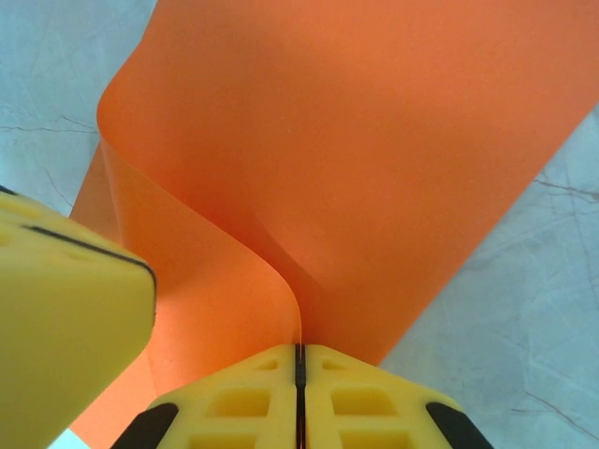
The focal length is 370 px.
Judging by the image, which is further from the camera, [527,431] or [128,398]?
[128,398]

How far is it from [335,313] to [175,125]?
62 mm

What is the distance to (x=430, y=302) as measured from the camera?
3.26 inches

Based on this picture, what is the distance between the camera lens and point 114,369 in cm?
6.0

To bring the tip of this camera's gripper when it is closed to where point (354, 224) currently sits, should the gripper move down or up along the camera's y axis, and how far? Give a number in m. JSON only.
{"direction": "up", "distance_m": 0.035}

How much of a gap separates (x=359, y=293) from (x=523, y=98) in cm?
5.3

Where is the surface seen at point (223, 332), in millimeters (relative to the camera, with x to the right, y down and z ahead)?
(-19, 28, 97)

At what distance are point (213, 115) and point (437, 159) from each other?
0.175 feet

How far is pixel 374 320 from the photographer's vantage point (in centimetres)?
8.6

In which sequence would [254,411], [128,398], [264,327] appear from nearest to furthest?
1. [254,411]
2. [264,327]
3. [128,398]

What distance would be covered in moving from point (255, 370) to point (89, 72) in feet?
0.30

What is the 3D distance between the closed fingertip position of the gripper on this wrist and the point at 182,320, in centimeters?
3.5

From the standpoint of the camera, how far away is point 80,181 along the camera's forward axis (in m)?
0.11

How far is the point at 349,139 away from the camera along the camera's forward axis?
0.08m

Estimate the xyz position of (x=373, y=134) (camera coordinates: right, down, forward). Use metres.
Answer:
(0.017, -0.020, 0.080)

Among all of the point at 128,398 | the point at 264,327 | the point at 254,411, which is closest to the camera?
the point at 254,411

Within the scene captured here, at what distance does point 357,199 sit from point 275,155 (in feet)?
0.07

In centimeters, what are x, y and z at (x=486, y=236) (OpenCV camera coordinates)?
(4.1, 0.2, 7.8)

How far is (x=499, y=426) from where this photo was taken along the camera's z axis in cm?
8.3

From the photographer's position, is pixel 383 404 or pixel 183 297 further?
pixel 183 297

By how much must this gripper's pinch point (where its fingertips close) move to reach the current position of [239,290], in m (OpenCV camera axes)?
(-0.016, -0.019, 0.001)

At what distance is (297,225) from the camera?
88 millimetres

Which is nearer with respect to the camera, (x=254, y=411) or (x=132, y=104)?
(x=254, y=411)

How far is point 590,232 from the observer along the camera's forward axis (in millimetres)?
72

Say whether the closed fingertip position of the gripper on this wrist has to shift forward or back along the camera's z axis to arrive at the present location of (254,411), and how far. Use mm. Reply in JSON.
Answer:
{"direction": "back", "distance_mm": 22}

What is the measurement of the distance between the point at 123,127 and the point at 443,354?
99mm

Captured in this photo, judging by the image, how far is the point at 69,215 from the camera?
110 mm
